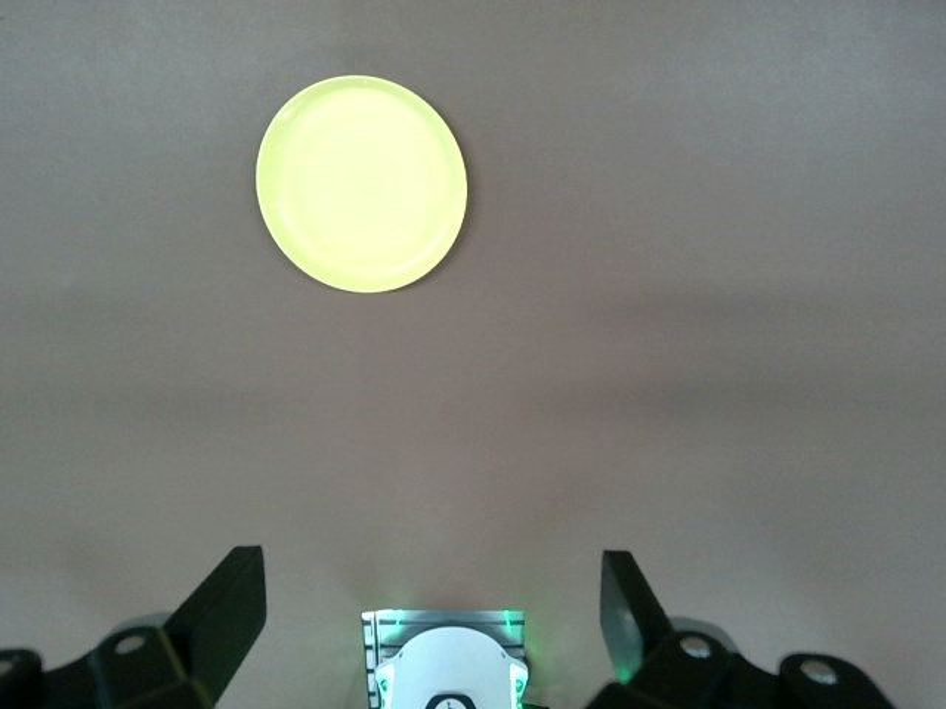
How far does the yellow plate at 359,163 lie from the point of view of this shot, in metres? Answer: ~0.506 m.
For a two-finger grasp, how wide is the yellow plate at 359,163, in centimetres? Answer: ~18.4 cm.
